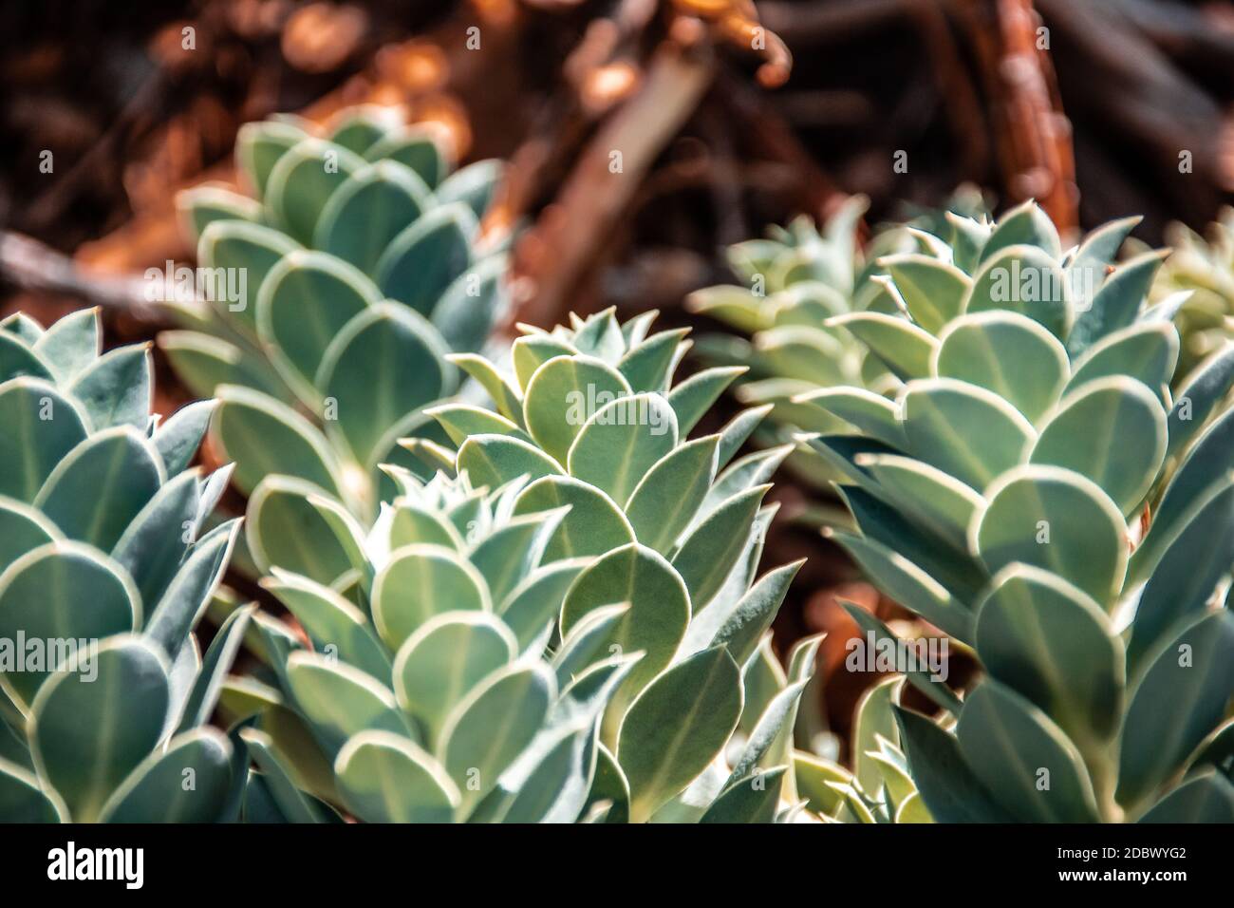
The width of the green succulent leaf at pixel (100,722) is 2.2 centimeters.
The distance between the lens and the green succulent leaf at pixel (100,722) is 23.0 centimeters.
